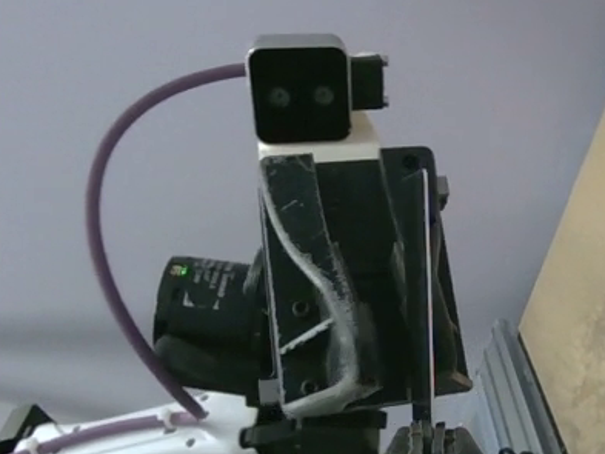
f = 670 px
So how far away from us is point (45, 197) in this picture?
~28.5 inches
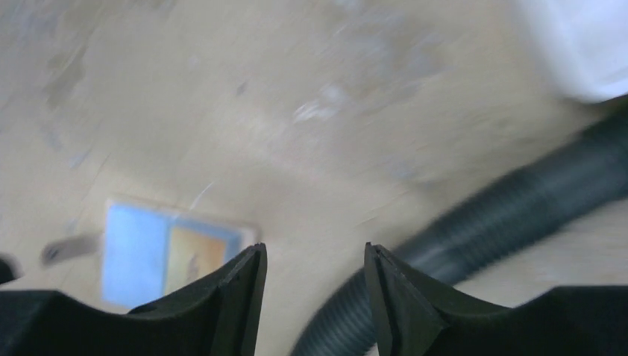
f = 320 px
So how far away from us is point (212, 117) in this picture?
~10.9 inches
